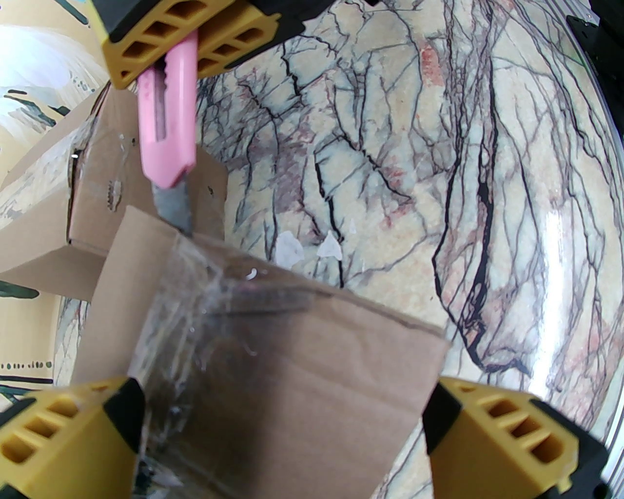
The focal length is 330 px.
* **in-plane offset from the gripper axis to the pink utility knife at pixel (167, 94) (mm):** left by 31, up by 82
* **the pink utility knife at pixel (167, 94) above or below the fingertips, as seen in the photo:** above
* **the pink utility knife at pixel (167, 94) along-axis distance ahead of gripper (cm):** 4.8
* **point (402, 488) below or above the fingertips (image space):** below
